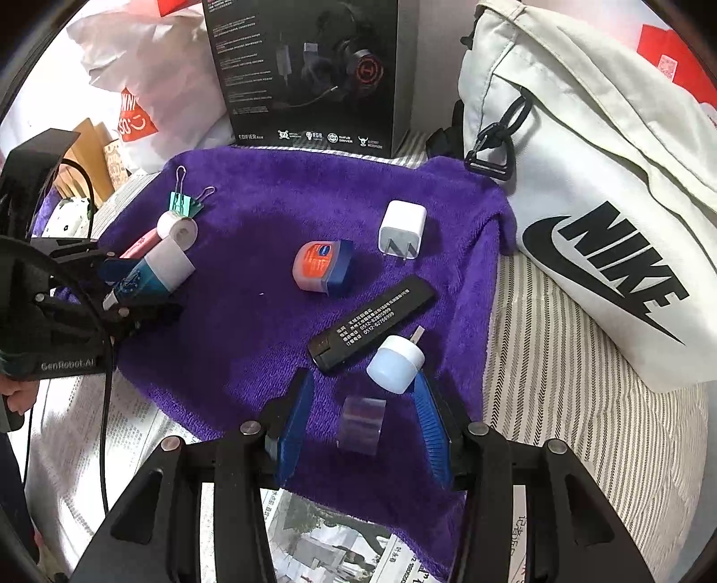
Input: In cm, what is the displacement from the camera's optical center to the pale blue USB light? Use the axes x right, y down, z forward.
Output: (1.5, 2.7, 12.7)
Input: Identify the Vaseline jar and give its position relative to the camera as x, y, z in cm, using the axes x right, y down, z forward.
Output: (-2.4, -2.2, 15.7)
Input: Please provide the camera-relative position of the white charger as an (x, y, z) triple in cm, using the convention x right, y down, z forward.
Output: (2.3, -4.7, 16.5)
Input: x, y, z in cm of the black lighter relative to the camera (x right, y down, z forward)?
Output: (0.5, 1.0, 14.8)
